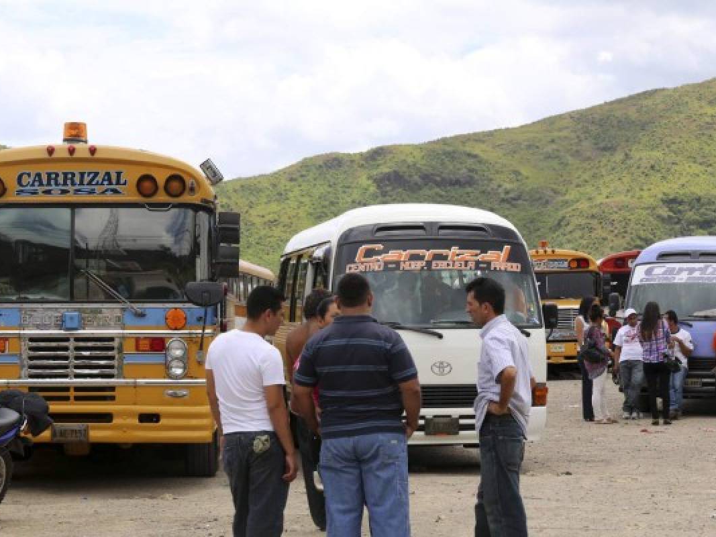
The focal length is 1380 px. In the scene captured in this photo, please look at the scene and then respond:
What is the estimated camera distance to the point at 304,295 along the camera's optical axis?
16.3 meters

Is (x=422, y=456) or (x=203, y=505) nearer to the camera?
(x=203, y=505)

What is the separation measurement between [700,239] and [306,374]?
1681cm

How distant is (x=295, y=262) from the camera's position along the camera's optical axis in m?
18.0

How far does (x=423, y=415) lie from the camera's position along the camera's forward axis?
13.4 metres

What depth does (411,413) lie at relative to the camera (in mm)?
7162

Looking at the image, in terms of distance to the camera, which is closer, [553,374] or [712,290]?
[712,290]

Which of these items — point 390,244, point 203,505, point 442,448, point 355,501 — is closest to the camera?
point 355,501

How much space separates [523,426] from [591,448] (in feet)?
29.0

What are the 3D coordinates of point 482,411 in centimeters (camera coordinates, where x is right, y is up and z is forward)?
(73, -84, 809)

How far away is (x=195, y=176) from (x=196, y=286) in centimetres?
126

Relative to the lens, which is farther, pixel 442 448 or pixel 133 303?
pixel 442 448

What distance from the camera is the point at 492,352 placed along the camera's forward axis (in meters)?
8.00

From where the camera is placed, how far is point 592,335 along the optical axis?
19769mm

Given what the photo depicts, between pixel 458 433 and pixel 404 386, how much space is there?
6.59 m

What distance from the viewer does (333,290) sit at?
1408cm

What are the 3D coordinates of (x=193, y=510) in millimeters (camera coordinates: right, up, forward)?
(-1373, -2020, 11555)

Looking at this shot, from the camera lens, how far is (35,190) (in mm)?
12780

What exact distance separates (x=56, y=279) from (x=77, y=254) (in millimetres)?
303

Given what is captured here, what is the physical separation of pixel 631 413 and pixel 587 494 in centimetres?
911

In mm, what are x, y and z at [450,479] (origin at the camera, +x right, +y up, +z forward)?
(910, -2075, 13622)

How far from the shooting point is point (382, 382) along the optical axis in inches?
278

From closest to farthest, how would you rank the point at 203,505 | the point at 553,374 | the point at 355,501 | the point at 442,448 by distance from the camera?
the point at 355,501, the point at 203,505, the point at 442,448, the point at 553,374
